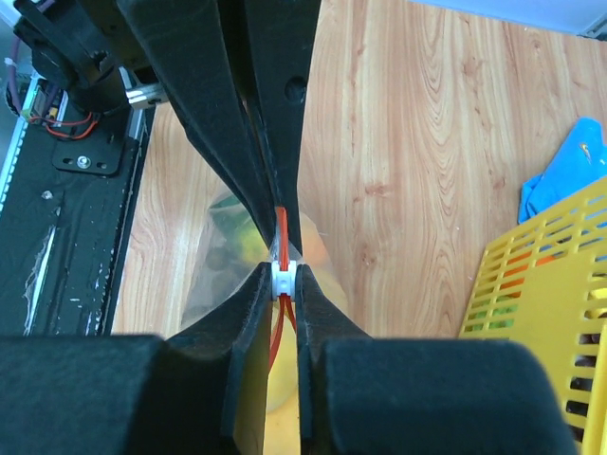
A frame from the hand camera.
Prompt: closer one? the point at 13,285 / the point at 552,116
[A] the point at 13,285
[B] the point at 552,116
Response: A

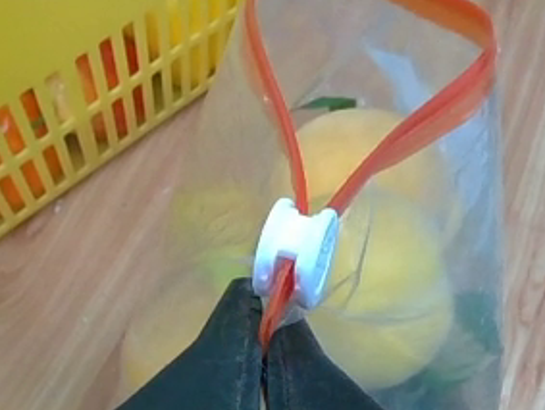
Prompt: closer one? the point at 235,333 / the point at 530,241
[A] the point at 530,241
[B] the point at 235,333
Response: B

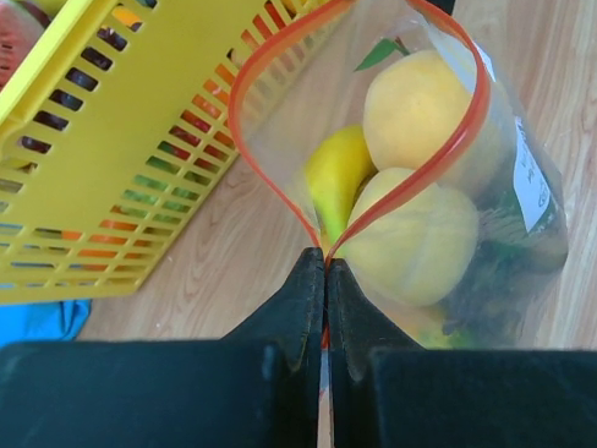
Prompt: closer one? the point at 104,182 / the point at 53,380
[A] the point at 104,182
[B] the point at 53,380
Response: B

